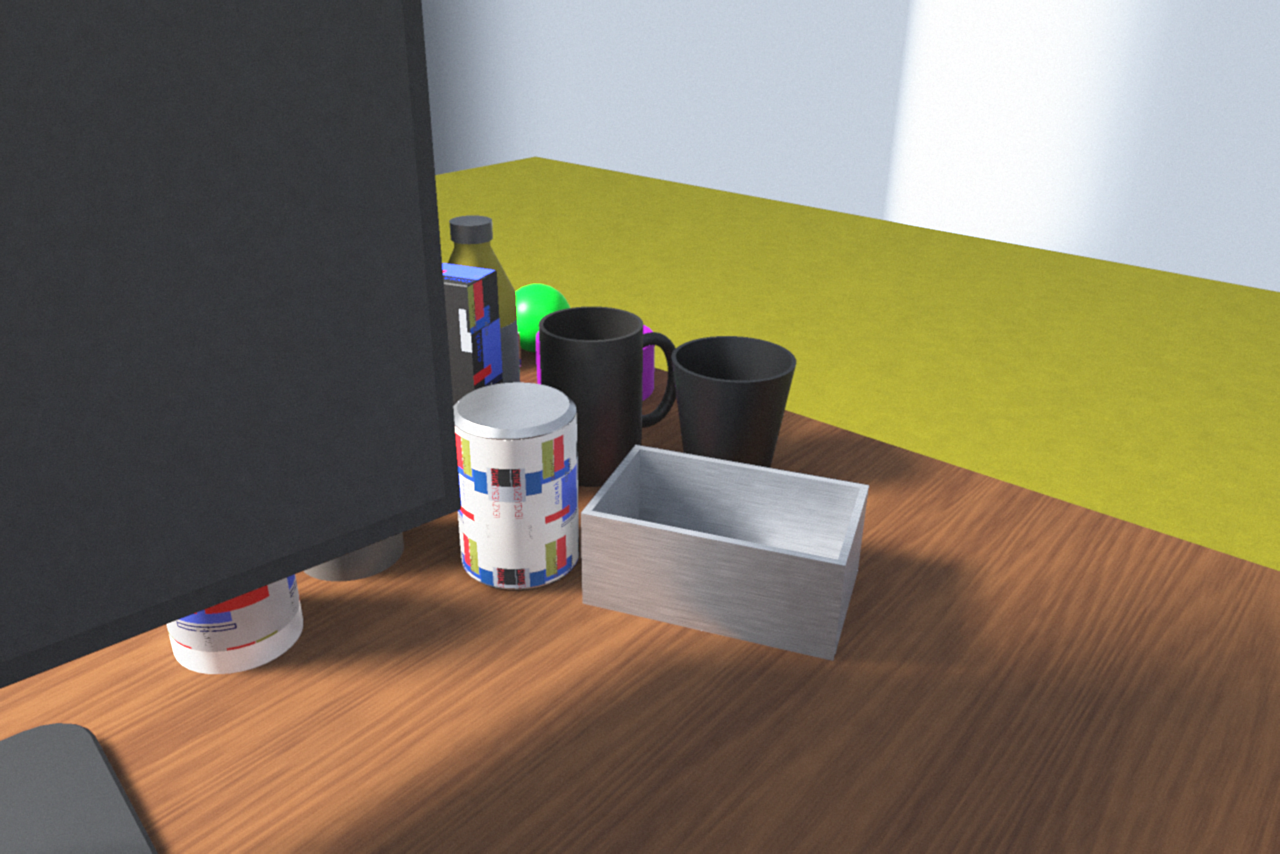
Which is the closer of the two, the can at (x=517, y=485) or the cup at (x=732, y=405)?
the can
How far is the can at (x=517, y=485) located from point (x=760, y=613)? (Unit: cm)
approx. 15.5 centimeters
Can you tell if the bin at (x=720, y=567) is closer to the camera than the mug at (x=602, y=381)?
yes
the depth at point (x=426, y=89)? (Unit: cm)
approx. 40.1 centimeters
What distance separates point (x=718, y=441) from the camera? (Unit: cm)
approx. 67.8 centimeters
If I'm looking through this camera, how far away is point (x=795, y=228)? (Unit: cm)
approx. 510.1 centimeters
How far into the scene is point (x=760, y=613), counting from the camera? (Unit: cm)
approx. 53.9 centimeters
Quick one: how much further out is point (x=1066, y=333) than point (x=1188, y=585)? (Unit: cm)
approx. 310.3 centimeters
